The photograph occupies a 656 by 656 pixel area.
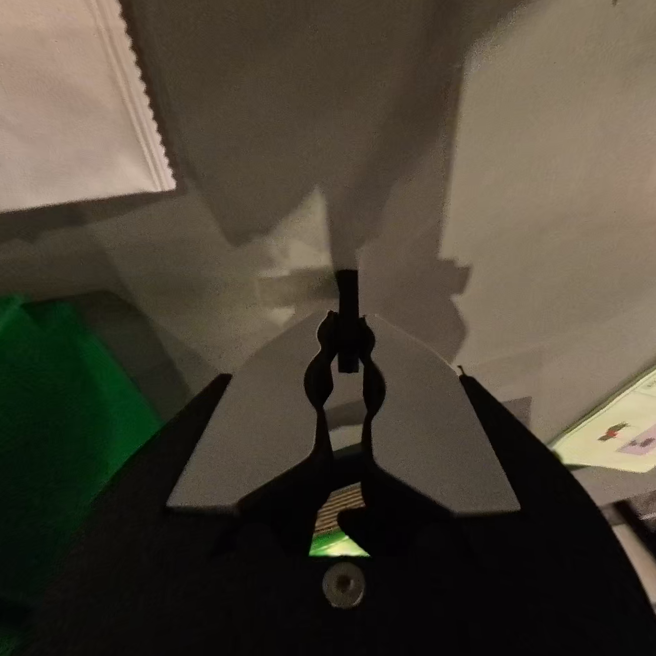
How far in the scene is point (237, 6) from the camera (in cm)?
10.2

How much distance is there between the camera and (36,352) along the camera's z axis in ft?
0.395

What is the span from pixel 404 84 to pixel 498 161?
49mm

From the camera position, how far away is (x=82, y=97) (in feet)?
0.339

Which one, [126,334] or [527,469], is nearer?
[527,469]

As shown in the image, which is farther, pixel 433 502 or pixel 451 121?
pixel 451 121

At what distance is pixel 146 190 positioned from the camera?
121 millimetres

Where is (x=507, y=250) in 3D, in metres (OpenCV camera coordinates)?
(0.086, -0.036, 0.164)

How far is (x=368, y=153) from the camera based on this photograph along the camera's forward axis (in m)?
0.130

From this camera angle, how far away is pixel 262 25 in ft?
0.346

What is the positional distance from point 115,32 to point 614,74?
0.159 meters

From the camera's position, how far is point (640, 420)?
0.287 meters

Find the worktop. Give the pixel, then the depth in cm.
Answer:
(562, 151), 13.8 cm

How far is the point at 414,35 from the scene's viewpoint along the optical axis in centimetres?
11.0

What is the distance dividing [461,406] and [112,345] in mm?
158

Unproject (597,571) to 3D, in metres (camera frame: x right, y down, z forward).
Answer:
(0.042, 0.038, 0.051)

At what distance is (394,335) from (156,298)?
0.347 feet
